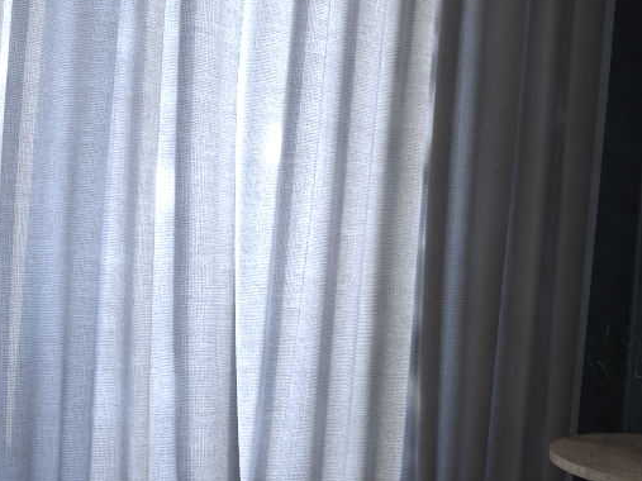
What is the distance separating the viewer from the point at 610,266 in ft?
9.78

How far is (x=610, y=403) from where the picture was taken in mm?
2994

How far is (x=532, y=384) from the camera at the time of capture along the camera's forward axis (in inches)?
105

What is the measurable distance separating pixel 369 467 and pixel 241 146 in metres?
0.79

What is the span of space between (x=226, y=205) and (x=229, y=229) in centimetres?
5

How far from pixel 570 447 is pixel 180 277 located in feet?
2.84

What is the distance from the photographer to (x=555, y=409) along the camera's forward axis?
2692 mm

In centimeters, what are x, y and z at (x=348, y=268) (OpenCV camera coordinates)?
(6, 6, 252)

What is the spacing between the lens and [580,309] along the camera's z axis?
275cm

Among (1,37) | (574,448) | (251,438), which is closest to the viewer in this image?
(574,448)

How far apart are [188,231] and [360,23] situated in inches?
24.0

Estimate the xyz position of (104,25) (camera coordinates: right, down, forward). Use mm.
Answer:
(-439, -438, 2311)

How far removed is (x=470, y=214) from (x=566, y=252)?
258 mm

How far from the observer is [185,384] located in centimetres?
237

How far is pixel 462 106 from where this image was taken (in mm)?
2601

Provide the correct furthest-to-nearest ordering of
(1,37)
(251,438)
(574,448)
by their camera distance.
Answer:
1. (251,438)
2. (1,37)
3. (574,448)

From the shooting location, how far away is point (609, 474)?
193 centimetres

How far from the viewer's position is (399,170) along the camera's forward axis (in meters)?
2.55

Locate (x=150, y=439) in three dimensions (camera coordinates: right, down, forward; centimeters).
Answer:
(-36, 42, 240)

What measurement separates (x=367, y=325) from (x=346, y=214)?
10.6 inches

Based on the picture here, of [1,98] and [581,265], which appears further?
[581,265]

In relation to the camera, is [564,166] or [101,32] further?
[564,166]

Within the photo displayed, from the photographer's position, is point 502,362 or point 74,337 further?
point 502,362
